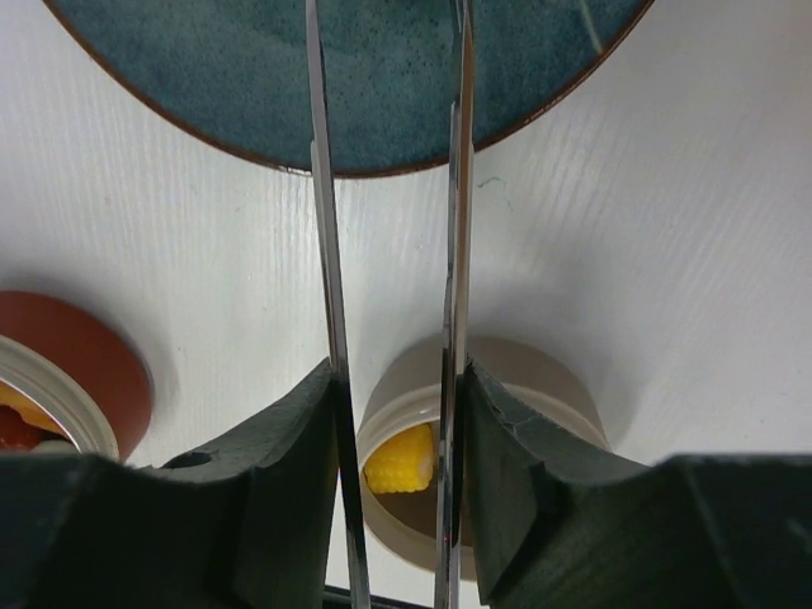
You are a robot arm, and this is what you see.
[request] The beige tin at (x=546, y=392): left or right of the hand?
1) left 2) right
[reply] 2) right
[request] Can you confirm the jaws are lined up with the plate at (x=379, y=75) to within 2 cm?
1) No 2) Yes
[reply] 1) No
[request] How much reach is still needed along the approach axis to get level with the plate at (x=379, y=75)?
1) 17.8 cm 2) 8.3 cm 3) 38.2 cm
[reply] 2) 8.3 cm
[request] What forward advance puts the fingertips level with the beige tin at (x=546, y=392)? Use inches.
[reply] 0.7 in.
